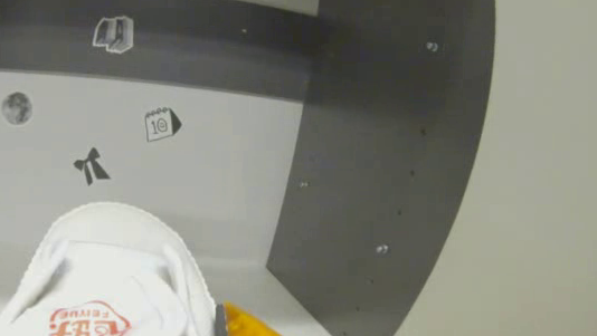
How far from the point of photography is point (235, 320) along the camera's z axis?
12.8 centimetres

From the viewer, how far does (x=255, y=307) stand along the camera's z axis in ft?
1.088

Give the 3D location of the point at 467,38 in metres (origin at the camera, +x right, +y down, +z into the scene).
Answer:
(0.111, -0.086, 0.187)

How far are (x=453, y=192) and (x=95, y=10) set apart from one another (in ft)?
1.218

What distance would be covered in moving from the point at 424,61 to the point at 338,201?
15.9 cm

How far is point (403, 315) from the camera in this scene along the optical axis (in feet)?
0.706

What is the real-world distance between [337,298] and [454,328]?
15.8cm

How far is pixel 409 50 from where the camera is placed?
0.789ft

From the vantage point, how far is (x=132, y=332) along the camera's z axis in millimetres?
97

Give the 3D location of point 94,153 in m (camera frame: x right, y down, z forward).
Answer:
(-0.217, -0.018, 0.337)

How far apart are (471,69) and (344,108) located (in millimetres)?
152

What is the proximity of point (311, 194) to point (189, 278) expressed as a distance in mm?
238

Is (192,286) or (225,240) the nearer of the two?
(192,286)

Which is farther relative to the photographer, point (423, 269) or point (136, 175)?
point (136, 175)

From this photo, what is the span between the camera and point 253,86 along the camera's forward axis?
38.3 centimetres

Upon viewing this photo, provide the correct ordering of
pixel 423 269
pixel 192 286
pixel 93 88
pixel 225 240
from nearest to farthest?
pixel 192 286
pixel 423 269
pixel 93 88
pixel 225 240

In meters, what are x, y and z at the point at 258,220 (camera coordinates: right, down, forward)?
(-0.047, 0.074, 0.435)

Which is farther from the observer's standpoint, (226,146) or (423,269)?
(226,146)

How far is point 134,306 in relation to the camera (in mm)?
111

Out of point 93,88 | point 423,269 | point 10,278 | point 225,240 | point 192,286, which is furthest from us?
point 225,240

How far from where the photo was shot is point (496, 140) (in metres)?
0.150

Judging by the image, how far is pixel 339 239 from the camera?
1.018ft

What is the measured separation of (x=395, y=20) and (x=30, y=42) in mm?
354
